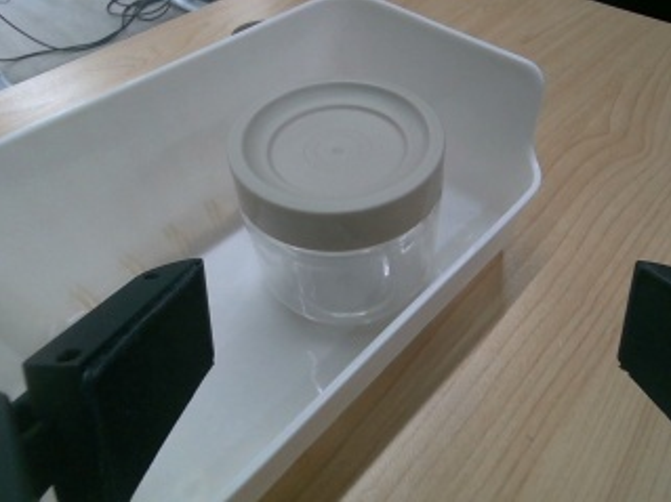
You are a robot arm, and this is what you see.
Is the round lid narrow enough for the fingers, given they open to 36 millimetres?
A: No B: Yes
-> A
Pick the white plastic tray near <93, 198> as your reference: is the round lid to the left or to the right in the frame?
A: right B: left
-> A
